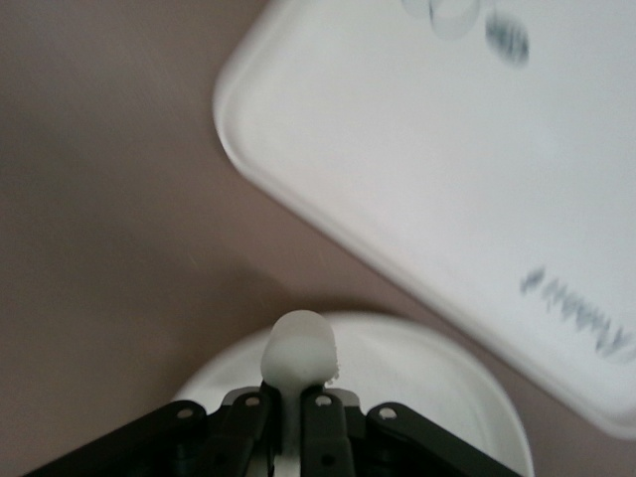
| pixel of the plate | (x=447, y=383) |
